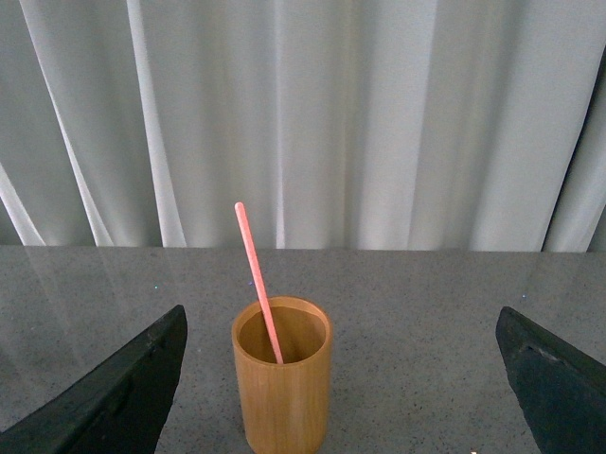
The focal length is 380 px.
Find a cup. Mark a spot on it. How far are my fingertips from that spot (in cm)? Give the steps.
Where the fingertips would meet: at (333, 316), depth ≈ 10.0 cm
Cup: at (282, 396), depth ≈ 29.0 cm
Ahead = object depth − fingertip depth = 29.0 − 10.0 = 19.0 cm
Right of the fingertips ≈ -2.4 cm
Down from the fingertips ≈ 10.5 cm
Total distance = √(ahead² + right² + down²) = √(19.0² + (-2.4)² + 10.5²) = 21.8 cm
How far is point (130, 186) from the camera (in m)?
0.626
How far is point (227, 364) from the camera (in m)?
0.439
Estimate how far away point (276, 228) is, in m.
0.650
